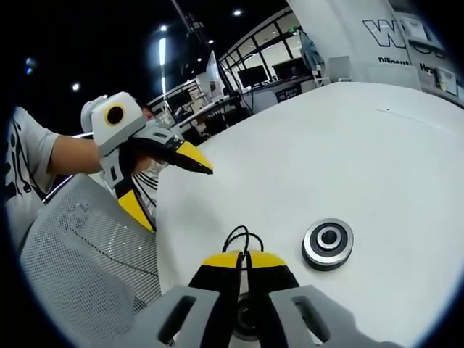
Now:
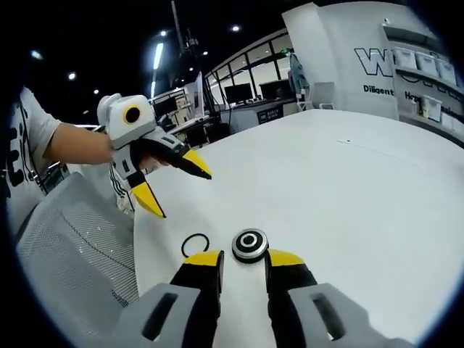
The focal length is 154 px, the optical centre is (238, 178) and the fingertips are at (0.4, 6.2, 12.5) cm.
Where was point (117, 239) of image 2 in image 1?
[136, 243]
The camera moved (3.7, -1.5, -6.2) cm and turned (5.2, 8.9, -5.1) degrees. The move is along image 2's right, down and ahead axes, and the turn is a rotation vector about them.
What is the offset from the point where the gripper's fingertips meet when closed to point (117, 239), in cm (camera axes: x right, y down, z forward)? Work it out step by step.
Match in image 1: (136, 243)
Lens distortion: too large to triangulate
Estimated depth: about 21.2 cm
Right of the camera: about -23.4 cm
Down from the camera: about 11.9 cm
From the fingertips = (right, down, depth) - fingertips = (-23.4, 11.9, 21.2) - (0.4, 6.2, 12.5) = (-23.8, 5.7, 8.7) cm
Is that point where the fingertips would close? no
